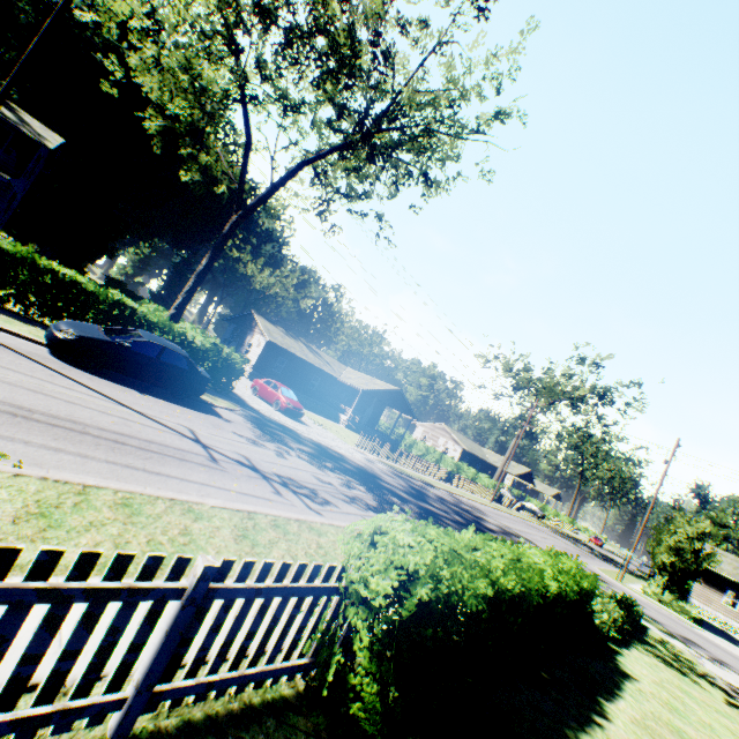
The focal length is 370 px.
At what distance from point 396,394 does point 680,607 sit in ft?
96.1

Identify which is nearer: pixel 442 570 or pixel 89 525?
pixel 442 570

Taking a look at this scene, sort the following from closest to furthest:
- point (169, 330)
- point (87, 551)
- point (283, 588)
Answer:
1. point (87, 551)
2. point (283, 588)
3. point (169, 330)

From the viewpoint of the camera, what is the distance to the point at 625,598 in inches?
580

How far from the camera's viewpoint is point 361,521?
427cm

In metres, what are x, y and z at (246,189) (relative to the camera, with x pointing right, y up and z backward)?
(-6.43, 9.38, -19.31)

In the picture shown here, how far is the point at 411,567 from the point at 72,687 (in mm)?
2709

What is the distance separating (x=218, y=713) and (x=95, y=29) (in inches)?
2459

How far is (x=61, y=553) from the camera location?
2123mm

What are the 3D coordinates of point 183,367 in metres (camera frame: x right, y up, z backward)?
(-6.69, 0.06, -13.25)

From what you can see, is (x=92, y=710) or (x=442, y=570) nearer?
(x=92, y=710)

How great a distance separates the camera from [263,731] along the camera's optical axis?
313 cm

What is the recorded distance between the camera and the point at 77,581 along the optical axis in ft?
7.27

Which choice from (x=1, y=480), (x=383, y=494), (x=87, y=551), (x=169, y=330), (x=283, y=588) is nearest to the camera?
(x=87, y=551)

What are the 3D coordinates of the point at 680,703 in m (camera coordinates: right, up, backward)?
(7.51, -8.07, -8.92)

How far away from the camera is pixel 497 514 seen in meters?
31.4

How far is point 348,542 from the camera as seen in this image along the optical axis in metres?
4.05

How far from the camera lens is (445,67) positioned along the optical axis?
18531mm

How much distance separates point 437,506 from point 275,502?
13.0 meters

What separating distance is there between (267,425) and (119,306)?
7.89m

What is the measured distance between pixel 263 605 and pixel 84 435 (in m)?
5.69

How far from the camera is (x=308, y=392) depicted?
41688mm

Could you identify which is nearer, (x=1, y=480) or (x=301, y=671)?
(x=301, y=671)
